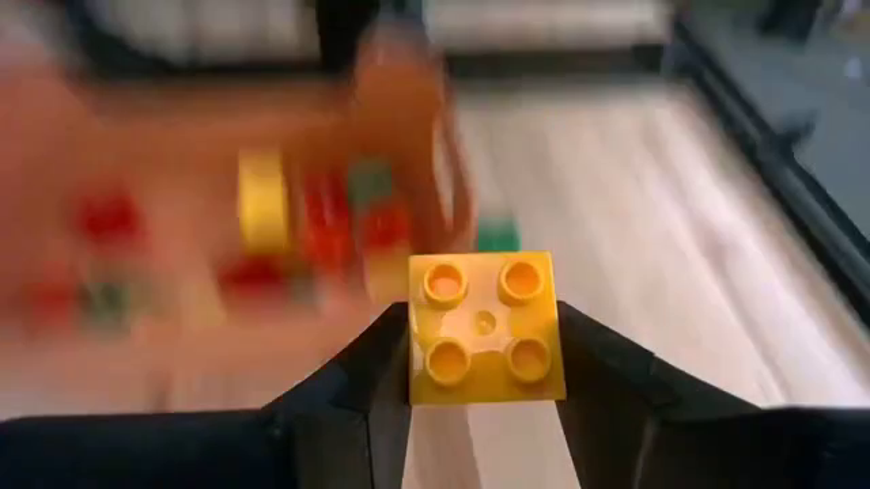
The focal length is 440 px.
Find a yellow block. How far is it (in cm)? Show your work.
Pixel: (481, 296)
Edges: (411, 330), (558, 324)
Size in pixels = sqrt((558 - 411)^2 + (330 - 324)^2) = 147 px
Real size ≈ 3.1 cm
Depth = focal length * real size / size in pixels = 440 * 3.1 / 147 = 9.3 cm
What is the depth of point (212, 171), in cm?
33.5
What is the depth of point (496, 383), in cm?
8.8
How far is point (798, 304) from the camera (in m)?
0.338
